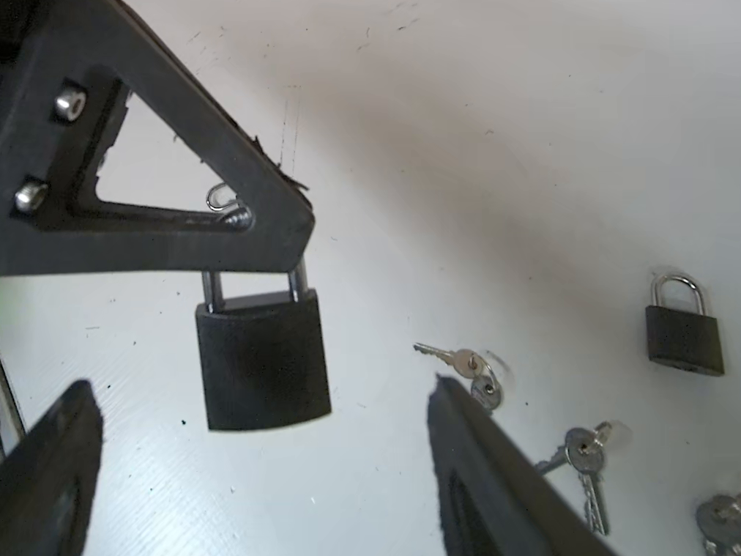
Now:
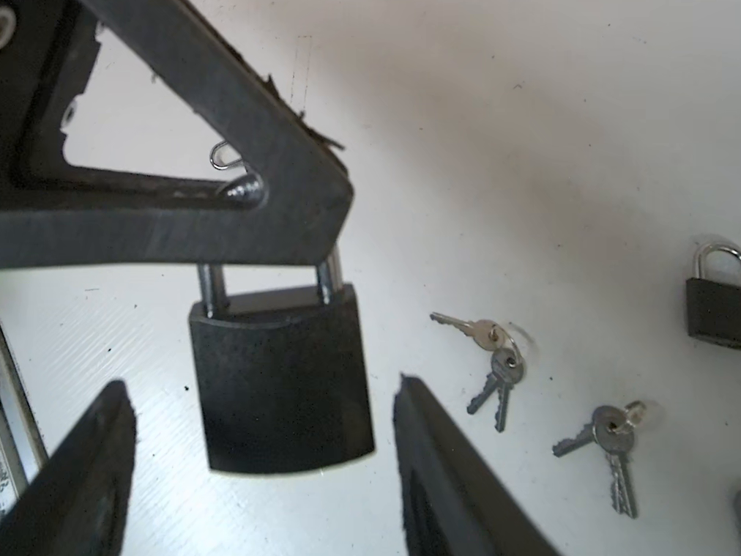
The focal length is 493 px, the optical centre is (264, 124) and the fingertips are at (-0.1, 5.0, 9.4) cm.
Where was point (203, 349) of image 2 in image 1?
[205, 337]
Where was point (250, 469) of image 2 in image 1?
[238, 427]
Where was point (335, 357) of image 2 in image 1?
[302, 340]
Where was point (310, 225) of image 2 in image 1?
[284, 243]
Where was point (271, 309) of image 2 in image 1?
[256, 306]
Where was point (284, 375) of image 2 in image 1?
[264, 353]
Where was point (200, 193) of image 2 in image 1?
[205, 221]
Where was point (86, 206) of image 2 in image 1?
[128, 229]
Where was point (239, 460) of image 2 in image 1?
[231, 418]
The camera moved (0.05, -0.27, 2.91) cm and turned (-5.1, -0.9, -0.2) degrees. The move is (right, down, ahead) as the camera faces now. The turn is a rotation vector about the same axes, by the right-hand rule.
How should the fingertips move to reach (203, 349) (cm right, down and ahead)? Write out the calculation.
Same point in image 1: (205, 337)
Lens distortion: small
With the camera's turn undone = (205, 337) rotated by (5.1, 0.9, 0.2) degrees = (214, 286)
Disparity in y = 286 − 349 = -63 px
Pixels from centre = 286 − 124 = 162 px
Depth = (focal length × move down − pixels from centre × move ahead) ÷ disparity = (493 × (-0.27) − 162 × 2.91) ÷ (-63) = (-133.11 − 471.42) ÷ (-63) = -604.53 ÷ (-63) = 9.6 cm
Right of the camera ≈ -1.2 cm
Down from the camera ≈ 4.1 cm
Offset = (right, down, depth) − fingertips = (-1.2, 4.1, 9.6) − (-0.1, 5.0, 9.4) = (-1.1, -0.9, 0.2) cm
Would closing now pinch that exact spot? maybe
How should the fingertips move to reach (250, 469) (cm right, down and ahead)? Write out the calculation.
Same point in image 1: (238, 427)
Lens distortion: small
With the camera's turn undone = (238, 427) rotated by (5.1, 0.9, 0.2) degrees = (246, 369)
Disparity in y = 369 − 469 = -100 px
Pixels from centre = 369 − 124 = 245 px
Depth = (focal length × move down − pixels from centre × move ahead) ÷ disparity = (493 × (-0.27) − 245 × 2.91) ÷ (-100) = (-133.11 − 712.95) ÷ (-100) = -846.06 ÷ (-100) = 8.5 cm
Right of the camera ≈ -0.3 cm
Down from the camera ≈ 5.6 cm
Offset = (right, down, depth) − fingertips = (-0.3, 5.6, 8.5) − (-0.1, 5.0, 9.4) = (-0.2, 0.6, -0.9) cm
Would closing now pinch that exact spot? yes
